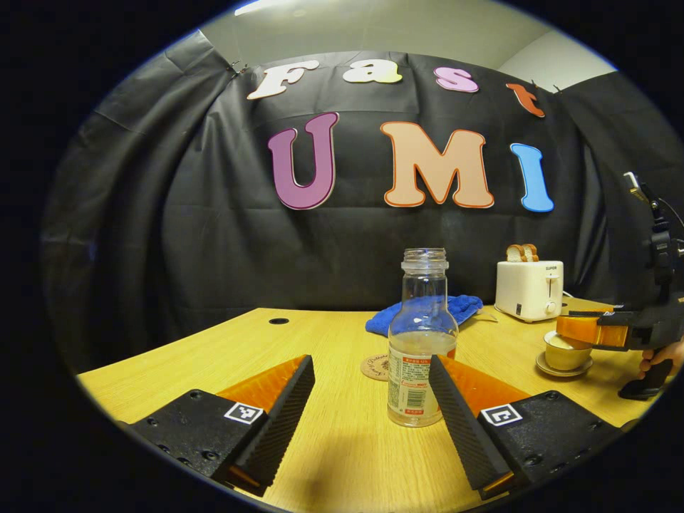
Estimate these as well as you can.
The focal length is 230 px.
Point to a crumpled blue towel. 464,306
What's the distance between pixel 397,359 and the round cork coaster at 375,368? About 16.2 cm apart.
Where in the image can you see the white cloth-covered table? I don't see any white cloth-covered table in this image.
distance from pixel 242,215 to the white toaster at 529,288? Looks like 81.5 cm.
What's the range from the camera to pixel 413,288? Approximately 17.0 cm.
